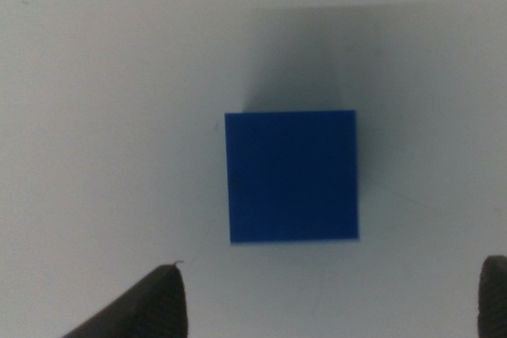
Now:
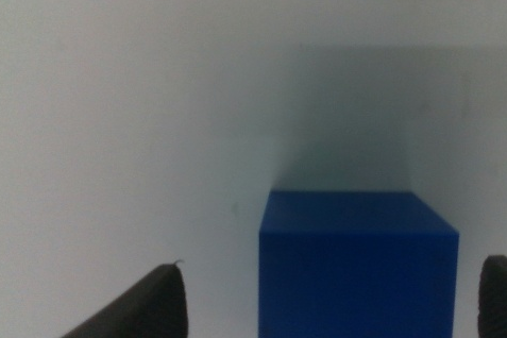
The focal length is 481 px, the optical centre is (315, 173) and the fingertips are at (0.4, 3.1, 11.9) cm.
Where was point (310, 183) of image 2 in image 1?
[269, 106]
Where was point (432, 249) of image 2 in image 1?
[339, 125]
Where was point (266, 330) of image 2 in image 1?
[229, 176]
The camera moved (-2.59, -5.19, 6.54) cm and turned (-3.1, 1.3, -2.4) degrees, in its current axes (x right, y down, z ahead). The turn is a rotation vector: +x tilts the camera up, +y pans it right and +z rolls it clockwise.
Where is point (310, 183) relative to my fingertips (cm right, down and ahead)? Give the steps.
In image 1: (269, 106)
Lens distortion: small
With the camera's turn undone = (269, 106) rotated by (3.1, -1.3, 2.4) degrees = (261, 77)
Shift in y = 77 - 183 = -106 px
Pixels from centre = 77 - 173 = -96 px
Depth = (focal length * move down - pixels from centre * move ahead) / shift = (481 * (-5.19) - (-96) * 6.54) / (-106) = (-2496.39 - (-627.84)) / (-106) = -1868.55 / (-106) = 17.6 cm
Right of the camera = (x - centre x) * depth / focal length = (310 - 315) * 17.6 / 481 = -0.2 cm
Down from the camera = (y - centre y) * depth / focal length = (183 - 173) * 17.6 / 481 = 0.4 cm
From the fingertips = (right, down, depth) - fingertips = (-0.2, 0.4, 17.6) - (0.4, 3.1, 11.9) = (-0.6, -2.7, 5.7) cm
Would closing now pinch that exact spot? no
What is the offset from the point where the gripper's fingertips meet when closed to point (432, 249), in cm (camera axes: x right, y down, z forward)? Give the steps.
In image 1: (339, 125)
Lens distortion: small
With the camera's turn undone = (339, 125) rotated by (3.1, -1.3, 2.4) degrees = (331, 99)
Shift in y = 99 - 249 = -150 px
Pixels from centre = 99 - 173 = -74 px
Depth = (focal length * move down - pixels from centre * move ahead) / shift = (481 * (-5.19) - (-74) * 6.54) / (-150) = (-2496.39 - (-483.96)) / (-150) = -2012.43 / (-150) = 13.4 cm
Right of the camera = (x - centre x) * depth / focal length = (432 - 315) * 13.4 / 481 = 3.3 cm
Down from the camera = (y - centre y) * depth / focal length = (249 - 173) * 13.4 / 481 = 2.1 cm
From the fingertips = (right, down, depth) - fingertips = (3.3, 2.1, 13.4) - (0.4, 3.1, 11.9) = (2.9, -1.0, 1.5) cm
Would closing now pinch that exact spot? no
